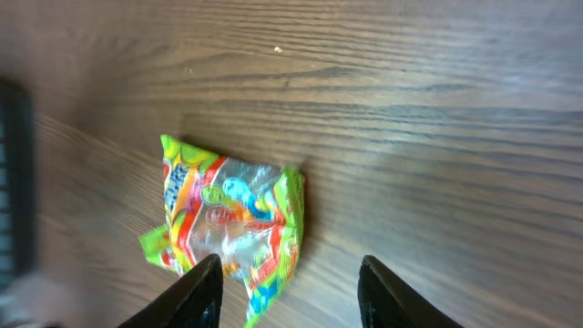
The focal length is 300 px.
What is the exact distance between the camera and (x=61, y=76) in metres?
0.39

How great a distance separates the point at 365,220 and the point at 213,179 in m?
0.12

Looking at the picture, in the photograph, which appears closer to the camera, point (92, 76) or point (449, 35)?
point (449, 35)

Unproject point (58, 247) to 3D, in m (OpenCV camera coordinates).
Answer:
(-0.365, 0.134, 0.464)

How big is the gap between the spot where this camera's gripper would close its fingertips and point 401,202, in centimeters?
13.0

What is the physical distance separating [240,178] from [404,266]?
138mm

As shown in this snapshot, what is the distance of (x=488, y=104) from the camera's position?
0.554 feet

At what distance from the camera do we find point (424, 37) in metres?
0.18

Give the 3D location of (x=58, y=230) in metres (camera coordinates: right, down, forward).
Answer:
(-0.359, 0.105, 0.456)

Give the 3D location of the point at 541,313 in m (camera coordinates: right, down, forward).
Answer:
(0.147, 0.088, 0.170)

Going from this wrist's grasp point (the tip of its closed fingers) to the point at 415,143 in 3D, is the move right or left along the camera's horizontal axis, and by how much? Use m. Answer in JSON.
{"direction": "right", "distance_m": 0.082}

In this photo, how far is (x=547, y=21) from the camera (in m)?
0.15

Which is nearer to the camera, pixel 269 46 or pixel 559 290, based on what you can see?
pixel 559 290

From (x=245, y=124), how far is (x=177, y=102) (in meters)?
0.09

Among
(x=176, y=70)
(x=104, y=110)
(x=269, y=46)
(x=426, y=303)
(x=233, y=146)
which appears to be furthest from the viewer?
(x=104, y=110)

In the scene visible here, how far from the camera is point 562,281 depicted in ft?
0.54

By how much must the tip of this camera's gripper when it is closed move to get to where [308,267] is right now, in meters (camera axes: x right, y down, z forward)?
(0.016, 0.051, 0.149)

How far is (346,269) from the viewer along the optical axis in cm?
22.7

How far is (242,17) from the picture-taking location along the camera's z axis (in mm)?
241

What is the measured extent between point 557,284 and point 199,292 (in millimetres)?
199

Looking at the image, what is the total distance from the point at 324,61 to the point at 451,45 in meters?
0.08

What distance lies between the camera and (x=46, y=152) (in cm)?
44.2

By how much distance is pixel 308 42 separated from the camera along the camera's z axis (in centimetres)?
21.7

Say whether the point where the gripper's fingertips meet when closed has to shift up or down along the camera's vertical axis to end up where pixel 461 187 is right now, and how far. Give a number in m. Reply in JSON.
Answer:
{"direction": "up", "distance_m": 0.020}

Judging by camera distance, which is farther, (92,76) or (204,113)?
(92,76)

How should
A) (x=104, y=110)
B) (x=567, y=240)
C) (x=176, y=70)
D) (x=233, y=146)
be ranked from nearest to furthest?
(x=567, y=240), (x=233, y=146), (x=176, y=70), (x=104, y=110)

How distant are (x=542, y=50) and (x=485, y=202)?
0.287ft
